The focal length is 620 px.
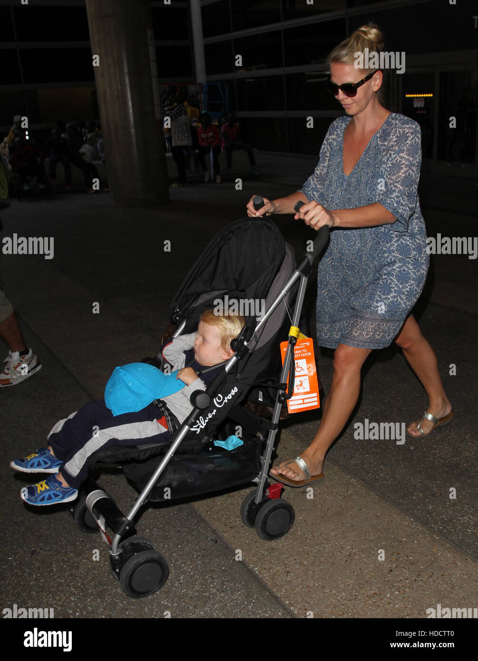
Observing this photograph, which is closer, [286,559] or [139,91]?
[286,559]

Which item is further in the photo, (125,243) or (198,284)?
(125,243)

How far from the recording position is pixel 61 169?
1617cm

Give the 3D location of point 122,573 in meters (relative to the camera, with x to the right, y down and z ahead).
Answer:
(-0.47, 0.99, 2.50)

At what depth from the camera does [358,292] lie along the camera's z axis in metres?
3.16

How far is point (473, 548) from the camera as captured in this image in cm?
278

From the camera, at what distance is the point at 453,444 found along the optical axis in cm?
364

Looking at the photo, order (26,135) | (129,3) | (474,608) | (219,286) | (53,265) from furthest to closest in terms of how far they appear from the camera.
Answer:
(26,135), (129,3), (53,265), (219,286), (474,608)

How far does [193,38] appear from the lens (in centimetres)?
2328

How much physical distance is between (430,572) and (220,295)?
5.27 ft

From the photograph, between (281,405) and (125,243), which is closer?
(281,405)

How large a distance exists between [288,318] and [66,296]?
4651 mm

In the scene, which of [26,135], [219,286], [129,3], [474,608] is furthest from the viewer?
[26,135]

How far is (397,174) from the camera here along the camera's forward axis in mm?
2787

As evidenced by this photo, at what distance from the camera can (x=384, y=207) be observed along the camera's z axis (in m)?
2.78

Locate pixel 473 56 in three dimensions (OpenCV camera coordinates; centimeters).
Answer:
(461, -539, 1209)

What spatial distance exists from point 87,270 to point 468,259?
189 inches

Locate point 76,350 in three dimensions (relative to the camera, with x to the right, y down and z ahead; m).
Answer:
(-1.41, 0.18, 5.34)

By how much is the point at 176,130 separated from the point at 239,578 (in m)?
13.3

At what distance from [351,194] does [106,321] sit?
3.57 metres

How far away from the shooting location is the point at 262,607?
253 cm

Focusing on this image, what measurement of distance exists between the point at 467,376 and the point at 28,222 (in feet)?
29.7

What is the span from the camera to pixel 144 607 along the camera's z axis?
101 inches
